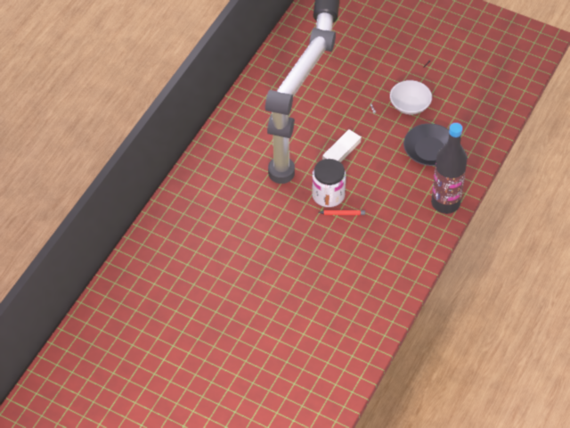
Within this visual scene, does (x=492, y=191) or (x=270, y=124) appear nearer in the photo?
(x=270, y=124)

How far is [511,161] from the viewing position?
4.944m

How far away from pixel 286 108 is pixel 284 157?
0.736ft

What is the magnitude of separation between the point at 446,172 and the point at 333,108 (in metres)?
0.473

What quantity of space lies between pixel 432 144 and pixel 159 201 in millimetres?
735

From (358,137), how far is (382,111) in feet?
0.418

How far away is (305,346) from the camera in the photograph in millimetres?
3593

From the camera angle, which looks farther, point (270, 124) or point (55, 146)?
point (55, 146)

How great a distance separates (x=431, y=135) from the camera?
3.964m

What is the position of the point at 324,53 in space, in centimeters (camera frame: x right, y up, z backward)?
(11.0, 44.4, -414.4)

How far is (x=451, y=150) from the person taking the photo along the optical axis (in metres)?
3.644

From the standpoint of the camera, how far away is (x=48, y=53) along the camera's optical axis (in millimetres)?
5236

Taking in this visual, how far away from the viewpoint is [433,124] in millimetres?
3965

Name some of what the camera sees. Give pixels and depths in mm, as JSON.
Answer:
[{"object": "bottle", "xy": [450, 173], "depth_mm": 3684}, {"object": "block", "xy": [343, 146], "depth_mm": 3925}]

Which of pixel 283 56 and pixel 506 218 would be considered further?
pixel 506 218

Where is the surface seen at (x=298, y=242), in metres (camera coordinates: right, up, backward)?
(0.035, -0.073, -3.770)

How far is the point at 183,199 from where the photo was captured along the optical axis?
12.640 feet

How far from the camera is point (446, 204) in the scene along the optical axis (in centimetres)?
378.9
